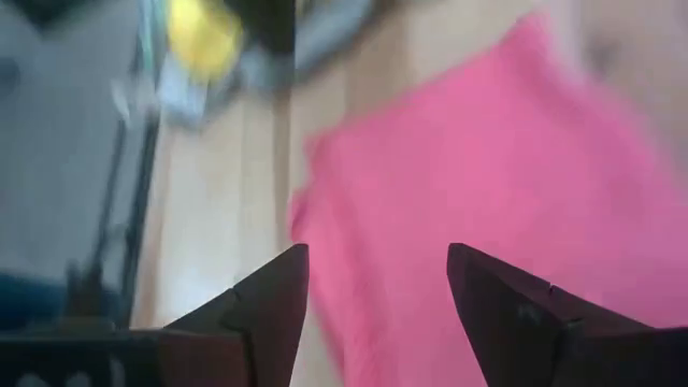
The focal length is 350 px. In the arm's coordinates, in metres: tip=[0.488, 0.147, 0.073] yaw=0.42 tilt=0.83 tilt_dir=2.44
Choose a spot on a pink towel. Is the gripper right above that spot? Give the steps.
Pink towel: at (505, 162)
Going straight down, the gripper lands at: (434, 283)
Offset right in the picture ≈ 0.043 m
Offset up in the picture ≈ 0.059 m
Picture right, in the arm's axes = (cos(yaw), sin(yaw)) = (cos(0.42), sin(0.42)) = (0.913, 0.408)
Picture up, in the arm's axes = (-sin(yaw), cos(yaw)) = (-0.408, 0.913)
Move = offset right · picture right + offset up · picture up = 0.043 · (0.913, 0.408) + 0.059 · (-0.408, 0.913) = (0.015, 0.071) m
Goal = tip + move = (0.488, 0.147) + (0.015, 0.071) = (0.503, 0.218) m
Length of the move = √(0.015² + 0.071²) = 0.073 m
Lined up (within 0.02 m)? 0.073 ≥ 0.02, so no
